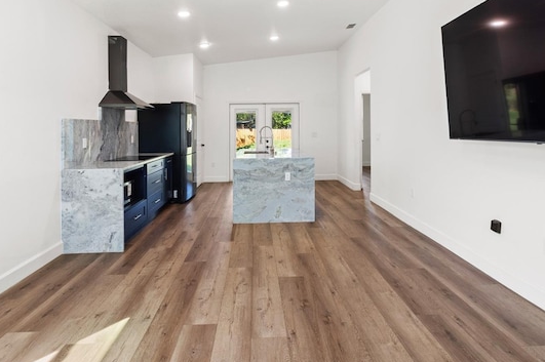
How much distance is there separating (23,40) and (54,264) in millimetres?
2056

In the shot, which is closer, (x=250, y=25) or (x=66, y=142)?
(x=66, y=142)

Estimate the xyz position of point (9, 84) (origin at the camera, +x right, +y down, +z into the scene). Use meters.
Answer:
(-2.16, -0.79, 2.49)

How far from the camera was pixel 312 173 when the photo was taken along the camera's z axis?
168 inches

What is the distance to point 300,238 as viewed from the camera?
371cm

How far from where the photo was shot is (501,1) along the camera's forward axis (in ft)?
7.14

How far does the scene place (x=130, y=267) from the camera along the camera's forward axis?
2913 mm

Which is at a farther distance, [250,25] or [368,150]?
[368,150]

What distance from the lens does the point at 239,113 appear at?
7.82m

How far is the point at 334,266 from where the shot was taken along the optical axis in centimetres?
293

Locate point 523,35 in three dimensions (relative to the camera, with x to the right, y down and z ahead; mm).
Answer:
(1639, -953, 2022)

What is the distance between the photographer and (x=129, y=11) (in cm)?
372

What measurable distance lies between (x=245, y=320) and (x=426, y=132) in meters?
2.89

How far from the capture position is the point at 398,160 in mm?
4411

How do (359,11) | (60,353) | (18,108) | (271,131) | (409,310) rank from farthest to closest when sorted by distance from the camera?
1. (271,131)
2. (359,11)
3. (18,108)
4. (409,310)
5. (60,353)

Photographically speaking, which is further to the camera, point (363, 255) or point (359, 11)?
point (359, 11)

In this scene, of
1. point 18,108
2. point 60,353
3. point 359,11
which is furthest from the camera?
point 359,11

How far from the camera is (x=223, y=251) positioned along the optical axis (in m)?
3.31

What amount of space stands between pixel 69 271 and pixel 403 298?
2.85 metres

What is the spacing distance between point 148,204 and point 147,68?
3015mm

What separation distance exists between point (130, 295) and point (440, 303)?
89.9 inches

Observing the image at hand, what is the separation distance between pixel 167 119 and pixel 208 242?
2.74m

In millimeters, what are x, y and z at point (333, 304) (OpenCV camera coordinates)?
(431, 877, 2287)
